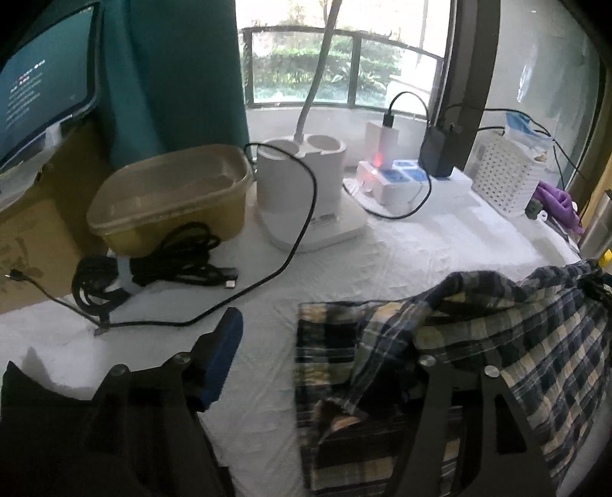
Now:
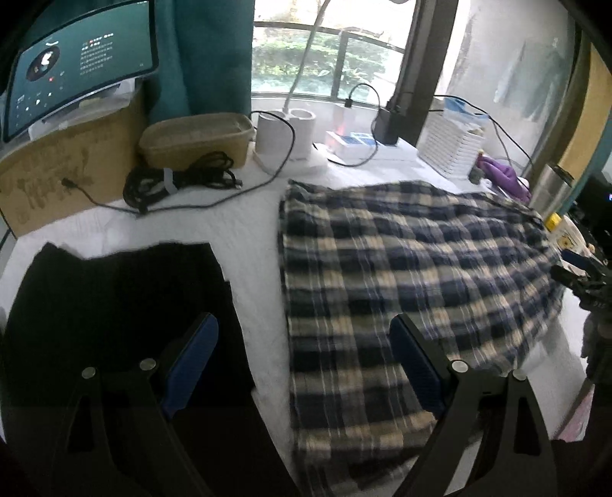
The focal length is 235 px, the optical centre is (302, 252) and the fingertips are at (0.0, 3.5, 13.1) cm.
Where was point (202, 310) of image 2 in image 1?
out of view
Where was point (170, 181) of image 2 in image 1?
[130, 279]
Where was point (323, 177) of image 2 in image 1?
[363, 246]
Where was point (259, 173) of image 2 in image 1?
[266, 249]
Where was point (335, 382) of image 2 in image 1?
out of view
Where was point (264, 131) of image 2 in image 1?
[267, 177]
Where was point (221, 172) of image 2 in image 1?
[204, 258]
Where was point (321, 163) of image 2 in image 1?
[358, 222]
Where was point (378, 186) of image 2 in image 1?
[448, 282]
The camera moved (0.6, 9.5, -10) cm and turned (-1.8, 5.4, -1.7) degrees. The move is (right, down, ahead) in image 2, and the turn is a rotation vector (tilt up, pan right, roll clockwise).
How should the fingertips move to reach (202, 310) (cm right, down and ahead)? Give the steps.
Same point in image 1: out of view, so can't triangulate
Depth by eye ≈ 15.5 cm
Right of the camera ≈ -7.2 cm
Down from the camera ≈ 4.2 cm
Offset = (right, down, depth) - fingertips = (-7.2, 4.2, 15.5) - (0.0, 3.5, 13.1) = (-7.2, 0.7, 2.4) cm
Between the fingers? no
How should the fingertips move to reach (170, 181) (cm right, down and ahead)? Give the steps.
Same point in image 1: (130, 279)
Lens distortion: too large to triangulate
Depth by eye ≈ 23.4 cm
Right of the camera ≈ -15.3 cm
Down from the camera ≈ -8.2 cm
Offset = (right, down, depth) - fingertips = (-15.3, -8.2, 23.4) - (0.0, 3.5, 13.1) = (-15.3, -11.7, 10.3) cm
Between the fingers? no
